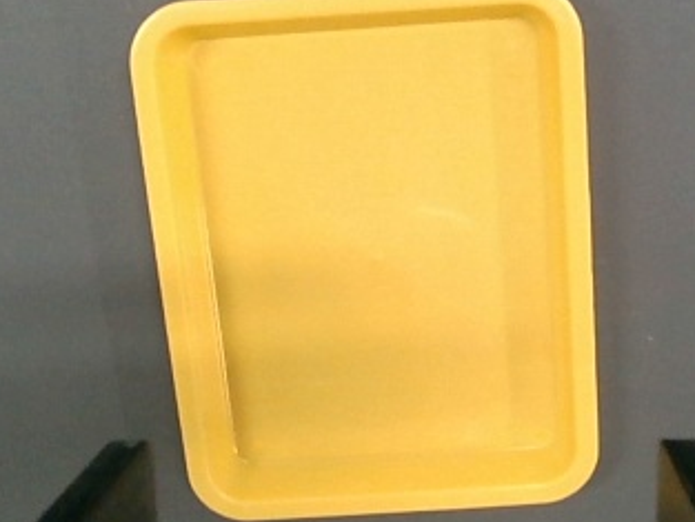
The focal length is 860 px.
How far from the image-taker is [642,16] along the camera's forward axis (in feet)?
1.626

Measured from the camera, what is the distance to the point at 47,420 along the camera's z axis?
2.052 feet

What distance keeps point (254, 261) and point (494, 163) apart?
0.547 feet

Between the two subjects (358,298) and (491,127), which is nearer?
(491,127)

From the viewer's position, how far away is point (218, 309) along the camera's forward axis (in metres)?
0.579

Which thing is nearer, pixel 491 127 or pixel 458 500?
pixel 491 127

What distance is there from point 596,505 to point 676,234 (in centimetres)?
19.9

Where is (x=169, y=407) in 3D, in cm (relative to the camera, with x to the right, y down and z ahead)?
(-11.8, 9.7, 61.1)

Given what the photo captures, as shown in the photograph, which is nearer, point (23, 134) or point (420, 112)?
point (420, 112)

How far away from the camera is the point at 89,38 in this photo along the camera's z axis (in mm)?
542

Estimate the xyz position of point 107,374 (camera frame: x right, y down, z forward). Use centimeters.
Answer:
(-15.9, 7.4, 60.9)

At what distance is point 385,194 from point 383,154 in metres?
0.026

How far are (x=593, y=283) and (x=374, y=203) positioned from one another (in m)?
0.151

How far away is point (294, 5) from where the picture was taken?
19.33 inches

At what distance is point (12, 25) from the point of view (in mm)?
546

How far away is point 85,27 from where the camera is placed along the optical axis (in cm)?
54.0

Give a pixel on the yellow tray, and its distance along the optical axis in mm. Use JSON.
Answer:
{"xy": [374, 232], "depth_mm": 553}

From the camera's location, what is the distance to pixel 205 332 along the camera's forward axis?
0.570 metres
